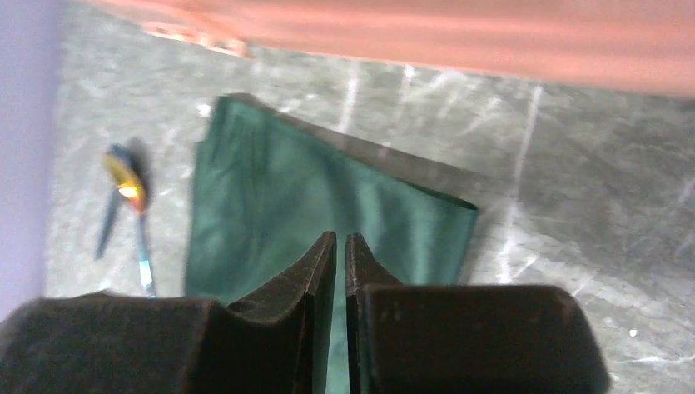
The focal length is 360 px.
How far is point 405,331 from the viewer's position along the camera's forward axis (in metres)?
0.03

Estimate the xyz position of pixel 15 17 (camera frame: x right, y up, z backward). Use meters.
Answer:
(-0.406, 0.219, -0.446)

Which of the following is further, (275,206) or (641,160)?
(275,206)

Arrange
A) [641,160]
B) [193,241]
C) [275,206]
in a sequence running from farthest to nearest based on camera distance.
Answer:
[193,241] > [275,206] > [641,160]

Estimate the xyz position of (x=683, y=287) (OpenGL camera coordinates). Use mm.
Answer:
(139, -38, -145)

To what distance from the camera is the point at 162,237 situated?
37.0 cm

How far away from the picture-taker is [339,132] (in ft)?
0.78

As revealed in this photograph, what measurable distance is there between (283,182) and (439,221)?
0.12 meters

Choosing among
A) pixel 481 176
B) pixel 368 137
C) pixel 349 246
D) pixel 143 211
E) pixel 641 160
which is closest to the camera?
pixel 349 246

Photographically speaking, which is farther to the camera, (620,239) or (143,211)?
(143,211)

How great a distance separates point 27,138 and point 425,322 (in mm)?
653

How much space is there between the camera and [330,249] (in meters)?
0.12

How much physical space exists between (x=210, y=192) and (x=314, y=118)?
0.13m

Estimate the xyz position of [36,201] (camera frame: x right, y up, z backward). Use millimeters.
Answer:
(-458, -6, -535)

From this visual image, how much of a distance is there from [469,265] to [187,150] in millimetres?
267

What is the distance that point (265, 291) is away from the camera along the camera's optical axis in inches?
3.39

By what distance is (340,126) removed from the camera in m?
0.24

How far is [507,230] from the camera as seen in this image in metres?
0.18

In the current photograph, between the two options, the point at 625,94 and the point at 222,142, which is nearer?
the point at 625,94

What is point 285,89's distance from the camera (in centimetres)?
26.2

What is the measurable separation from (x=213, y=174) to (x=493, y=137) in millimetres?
233

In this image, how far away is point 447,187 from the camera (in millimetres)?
199

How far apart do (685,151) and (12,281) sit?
0.78 m
